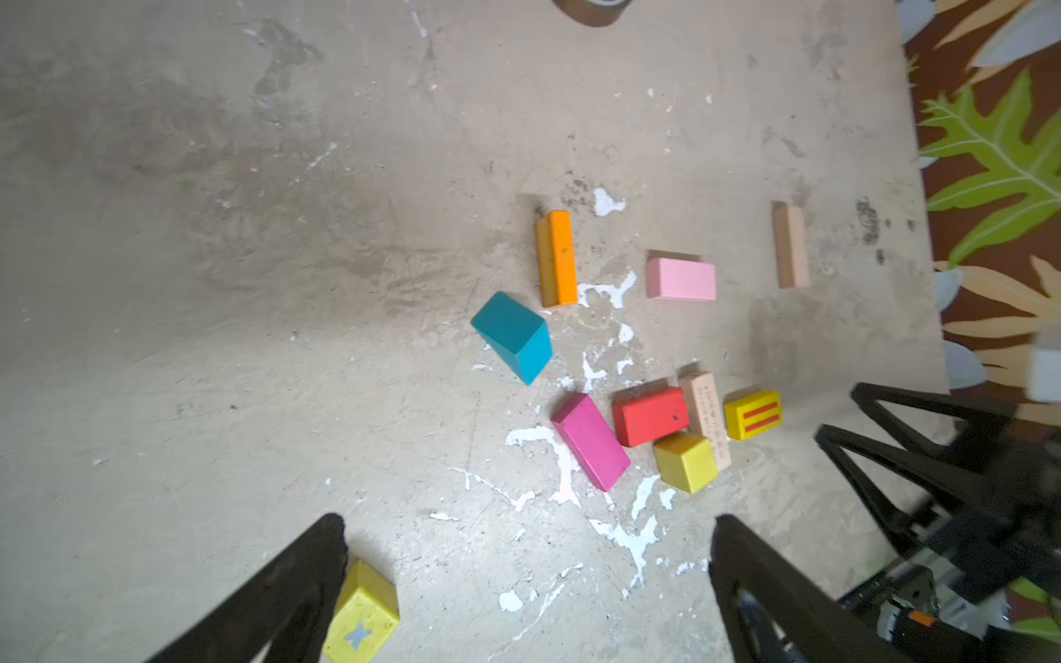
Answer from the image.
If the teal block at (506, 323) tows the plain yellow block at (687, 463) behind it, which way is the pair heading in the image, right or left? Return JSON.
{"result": "left"}
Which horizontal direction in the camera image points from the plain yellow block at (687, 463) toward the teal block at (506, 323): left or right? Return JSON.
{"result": "left"}
